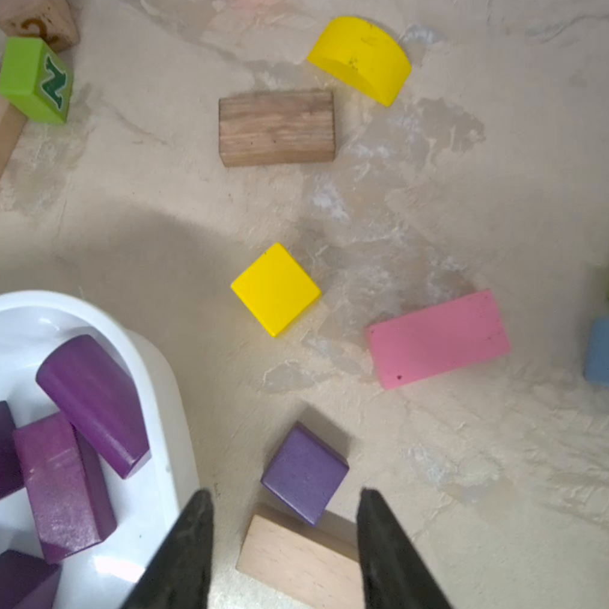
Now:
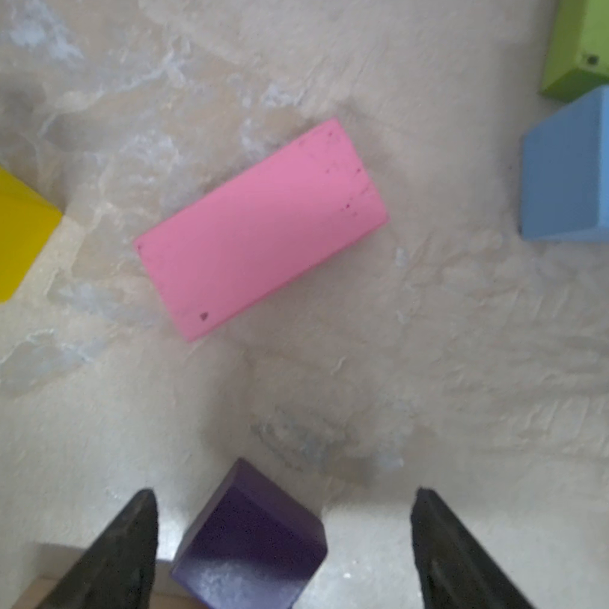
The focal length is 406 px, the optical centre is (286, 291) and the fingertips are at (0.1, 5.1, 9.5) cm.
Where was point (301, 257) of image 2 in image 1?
[459, 359]
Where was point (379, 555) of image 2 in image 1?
[465, 551]
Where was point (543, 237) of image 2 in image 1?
[598, 382]
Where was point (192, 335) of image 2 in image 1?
[389, 386]
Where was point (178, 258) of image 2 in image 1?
[391, 343]
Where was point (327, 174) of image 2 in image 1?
[481, 318]
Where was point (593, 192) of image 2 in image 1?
out of view
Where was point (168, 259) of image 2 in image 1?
[386, 341]
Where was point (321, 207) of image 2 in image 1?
[474, 334]
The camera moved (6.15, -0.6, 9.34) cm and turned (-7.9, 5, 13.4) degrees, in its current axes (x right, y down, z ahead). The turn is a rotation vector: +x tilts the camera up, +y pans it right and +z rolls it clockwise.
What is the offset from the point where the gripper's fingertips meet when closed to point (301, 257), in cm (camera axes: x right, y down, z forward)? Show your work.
Same point in image 1: (459, 359)
Lens distortion: small
Corrected for the turn = (459, 359) rotated by (7.9, -5, -13.4) degrees = (422, 266)
Shift in x = 422 − 301 = 121 px
Pixels from centre = 422 − 286 = 136 px
Depth = (focal length × move right − pixels from centre × move ahead) / shift = (406 × 6.15 − 136 × 9.34) / 121 = (2496.9 − 1270.24) / 121 = 1226.66 / 121 = 10.1 cm
Right of the camera = (x − centre x) × depth / focal length = (301 − 286) × 10.1 / 406 = 0.4 cm
Down from the camera = (y − centre y) × depth / focal length = (257 − 291) × 10.1 / 406 = -0.8 cm
Offset = (right, down, depth) − fingertips = (0.4, -0.8, 10.1) − (0.1, 5.1, 9.5) = (0.3, -5.9, 0.6) cm
Between the fingers? no
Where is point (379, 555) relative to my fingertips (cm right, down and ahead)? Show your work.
Same point in image 1: (465, 551)
Lens distortion: small
Corrected for the turn = (465, 551) rotated by (7.9, -5, -13.4) degrees = (457, 432)
Shift in y = 432 − 555 = -123 px
Pixels from centre = 432 − 291 = 141 px
Depth = (focal length × move down − pixels from centre × move ahead) / shift = (406 × (-0.6) − 141 × 9.34) / (-123) = (-243.6 − 1316.94) / (-123) = -1560.54 / (-123) = 12.7 cm
Right of the camera ≈ 2.9 cm
Down from the camera ≈ 7.7 cm
Offset = (right, down, depth) − fingertips = (2.9, 7.7, 12.7) − (0.1, 5.1, 9.5) = (2.8, 2.6, 3.2) cm
Between the fingers? no
